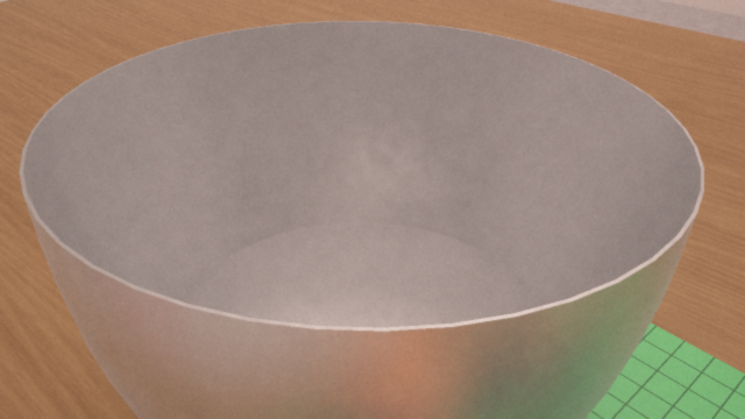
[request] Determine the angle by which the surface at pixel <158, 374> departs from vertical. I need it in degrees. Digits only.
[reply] 3
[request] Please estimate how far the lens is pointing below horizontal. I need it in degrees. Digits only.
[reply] 33
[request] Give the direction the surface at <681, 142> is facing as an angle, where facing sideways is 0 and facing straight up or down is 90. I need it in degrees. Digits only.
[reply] 1
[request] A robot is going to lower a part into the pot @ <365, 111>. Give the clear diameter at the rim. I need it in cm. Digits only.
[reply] 23.0
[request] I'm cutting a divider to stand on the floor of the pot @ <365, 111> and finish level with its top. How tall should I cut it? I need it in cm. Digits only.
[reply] 11.2
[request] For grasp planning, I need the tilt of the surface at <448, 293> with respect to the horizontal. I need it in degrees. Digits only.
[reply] 0
